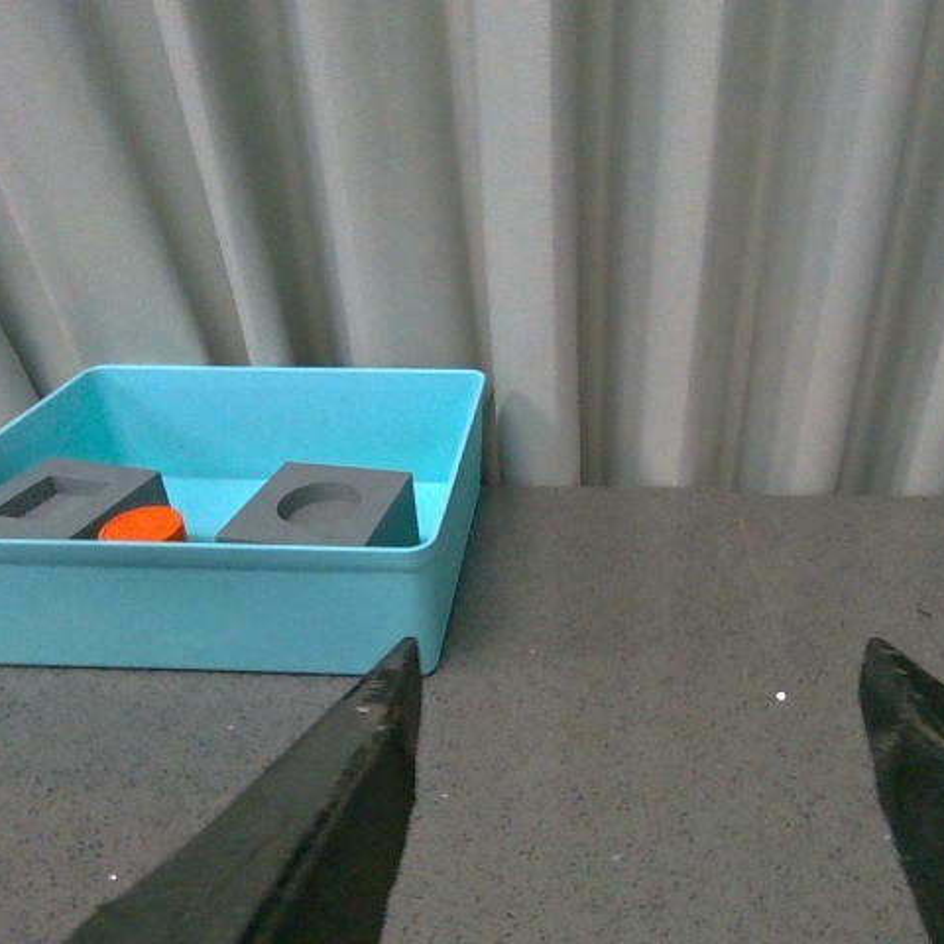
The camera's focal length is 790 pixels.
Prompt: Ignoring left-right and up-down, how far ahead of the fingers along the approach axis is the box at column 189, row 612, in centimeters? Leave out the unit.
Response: 26.7

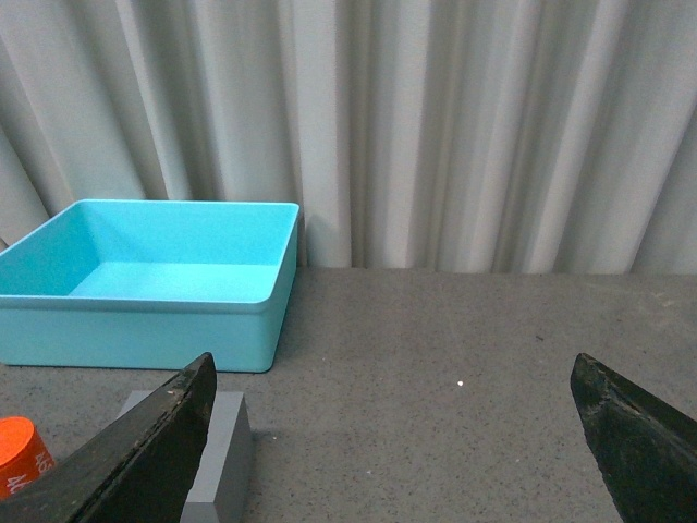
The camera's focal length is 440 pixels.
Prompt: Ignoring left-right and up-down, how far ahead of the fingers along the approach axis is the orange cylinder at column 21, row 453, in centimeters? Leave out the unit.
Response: 11.2

